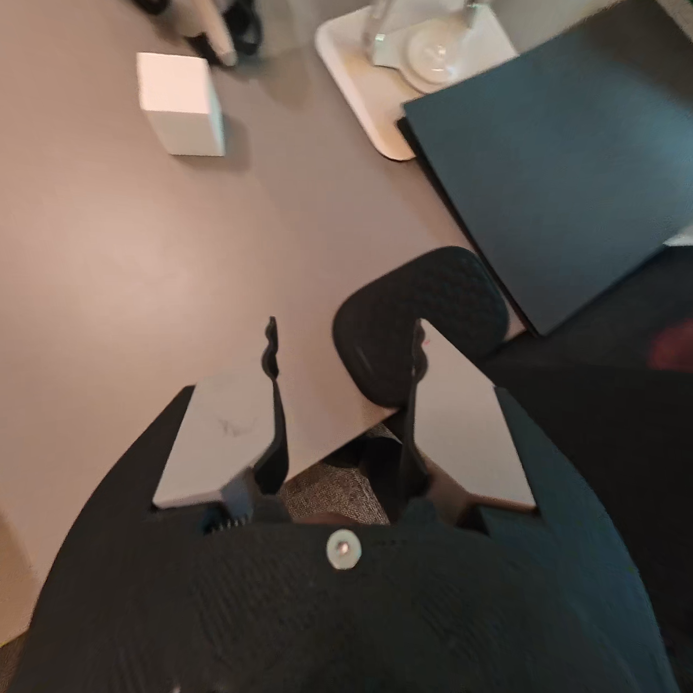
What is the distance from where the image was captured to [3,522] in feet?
0.80

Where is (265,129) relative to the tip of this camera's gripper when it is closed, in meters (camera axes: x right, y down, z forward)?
(-0.083, -0.206, 0.144)

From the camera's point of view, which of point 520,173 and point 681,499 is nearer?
point 681,499

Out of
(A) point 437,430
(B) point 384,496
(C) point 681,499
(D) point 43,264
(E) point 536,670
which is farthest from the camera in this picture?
(B) point 384,496

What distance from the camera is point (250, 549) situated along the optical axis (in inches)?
1.95

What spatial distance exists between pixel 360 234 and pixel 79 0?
33.7 cm

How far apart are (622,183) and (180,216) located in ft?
1.64

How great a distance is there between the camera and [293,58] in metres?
0.31

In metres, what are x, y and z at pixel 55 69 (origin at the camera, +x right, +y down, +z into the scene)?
(-0.265, -0.252, 0.265)

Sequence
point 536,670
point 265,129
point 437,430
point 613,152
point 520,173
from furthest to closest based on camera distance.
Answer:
1. point 613,152
2. point 520,173
3. point 265,129
4. point 437,430
5. point 536,670

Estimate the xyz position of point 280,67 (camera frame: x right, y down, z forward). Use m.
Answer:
(-0.069, -0.291, 0.303)

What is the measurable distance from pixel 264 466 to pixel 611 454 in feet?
0.73

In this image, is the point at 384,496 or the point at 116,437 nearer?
the point at 116,437

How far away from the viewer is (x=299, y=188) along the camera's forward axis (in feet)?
0.98

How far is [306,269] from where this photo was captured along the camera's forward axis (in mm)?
294

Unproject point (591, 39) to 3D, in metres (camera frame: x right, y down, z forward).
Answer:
(0.313, -0.392, 0.371)

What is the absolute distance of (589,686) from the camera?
1.46 inches

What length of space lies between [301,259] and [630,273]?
398 millimetres

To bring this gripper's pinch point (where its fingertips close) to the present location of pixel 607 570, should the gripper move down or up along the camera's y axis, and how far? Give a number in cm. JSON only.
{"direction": "down", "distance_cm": 5.4}

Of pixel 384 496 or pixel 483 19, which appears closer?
pixel 483 19

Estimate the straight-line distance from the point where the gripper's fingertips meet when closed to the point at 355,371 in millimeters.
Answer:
133

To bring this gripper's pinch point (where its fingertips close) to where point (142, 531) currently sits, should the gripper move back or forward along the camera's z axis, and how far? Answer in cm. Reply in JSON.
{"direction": "back", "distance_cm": 9.7}

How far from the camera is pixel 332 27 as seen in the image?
1.026ft

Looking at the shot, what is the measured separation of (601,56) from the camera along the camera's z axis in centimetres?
36.9

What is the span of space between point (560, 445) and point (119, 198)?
0.42 meters

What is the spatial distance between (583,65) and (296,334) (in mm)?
488

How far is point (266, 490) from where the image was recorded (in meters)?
0.07
